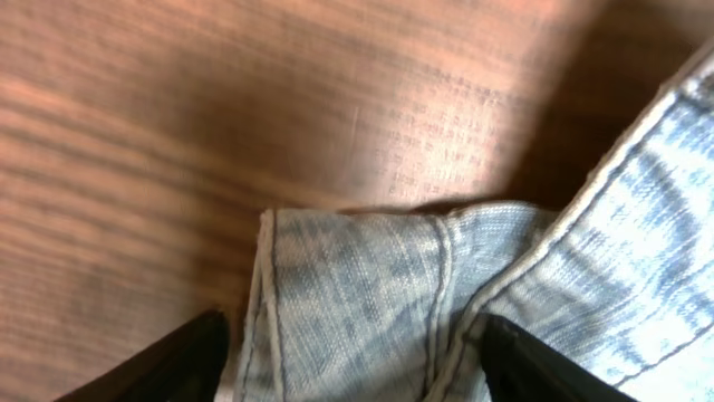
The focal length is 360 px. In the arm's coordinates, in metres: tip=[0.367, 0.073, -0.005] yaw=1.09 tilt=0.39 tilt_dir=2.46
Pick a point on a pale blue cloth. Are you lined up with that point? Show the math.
Pale blue cloth: pixel (377, 284)
Where the gripper would land: (354, 330)
Gap right in the image ≈ 0.006 m
Gap up in the image ≈ 0.013 m
Image right, in the arm's axes = (cos(yaw), sin(yaw)) = (cos(1.09), sin(1.09)) = (0.462, 0.887)
Image up, in the arm's axes = (-sin(yaw), cos(yaw)) = (-0.887, 0.462)
Move = gap right * image right + gap up * image up = 0.006 * (0.462, 0.887) + 0.013 * (-0.887, 0.462) = (-0.009, 0.011) m
Goal = tip + move = (0.367, 0.073) + (-0.009, 0.011) = (0.358, 0.084) m
Distance to move = sqrt((-0.009)^2 + 0.011^2) = 0.014 m
Lined up (within 0.02 m)? 0.014 < 0.02, so yes
